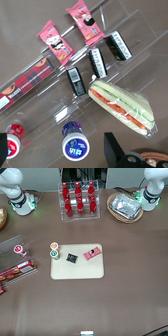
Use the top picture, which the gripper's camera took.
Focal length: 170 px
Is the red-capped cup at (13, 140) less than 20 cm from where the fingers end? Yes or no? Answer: No.
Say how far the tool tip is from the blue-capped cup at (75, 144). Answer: Around 19.3 cm to the blue-capped cup at (75, 144).
